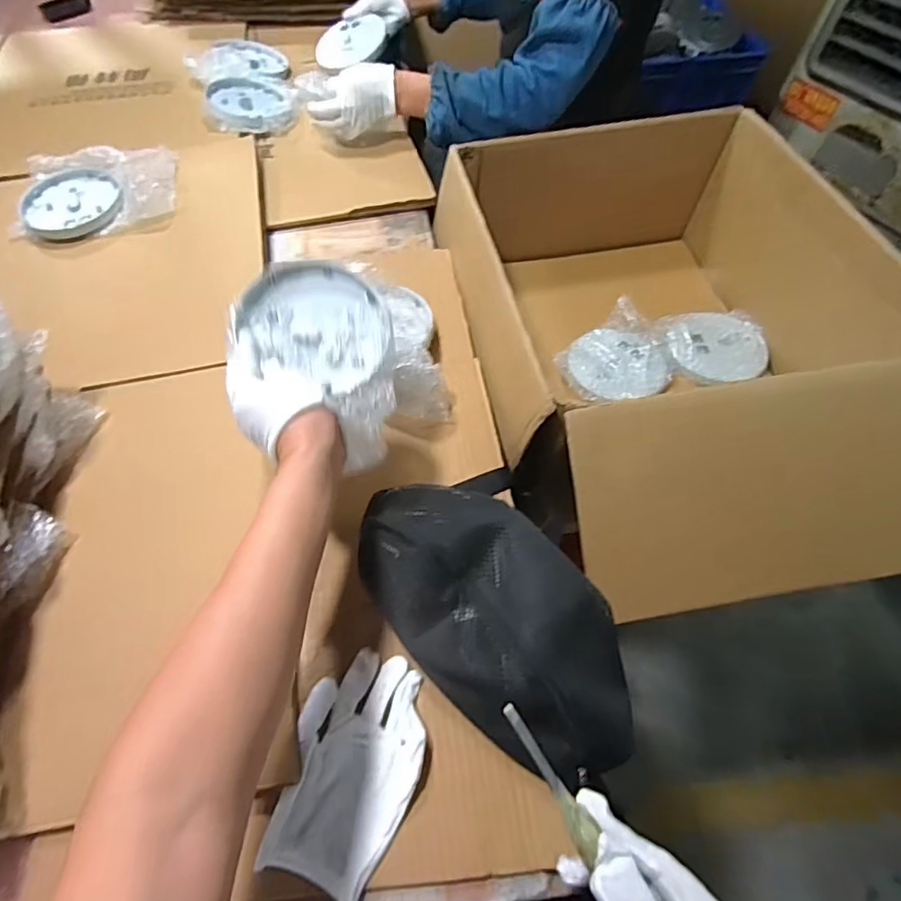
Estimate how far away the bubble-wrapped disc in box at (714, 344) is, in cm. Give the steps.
Endpoints: (666, 348), (768, 348)
Physical size ~ 14.9 cm
Apparent size = 768 - 666 = 102 px
Focal length ~ 560 px
Depth = focal length * physical size / apparent size = 560 * 14.9 / 102 = 81.8 cm
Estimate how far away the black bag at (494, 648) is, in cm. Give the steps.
Endpoints: (396, 488), (614, 768)
Physical size ~ 29.5 cm
Apparent size = sqrt((614 - 396)**2 + (768 - 488)**2) = 355 px
Depth = focal length * physical size / apparent size = 560 * 29.5 / 355 = 46.5 cm
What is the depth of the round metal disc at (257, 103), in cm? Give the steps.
Endpoints: (204, 105), (299, 109)
Physical size ~ 15.8 cm
Apparent size = sqrt((299 - 204)**2 + (109 - 105)**2) = 95 px
Depth = focal length * physical size / apparent size = 560 * 15.8 / 95 = 93.1 cm
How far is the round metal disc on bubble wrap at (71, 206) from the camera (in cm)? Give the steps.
Endpoints: (19, 206), (123, 206)
Physical size ~ 14.5 cm
Apparent size = 123 - 19 = 104 px
Depth = focal length * physical size / apparent size = 560 * 14.5 / 104 = 78.1 cm
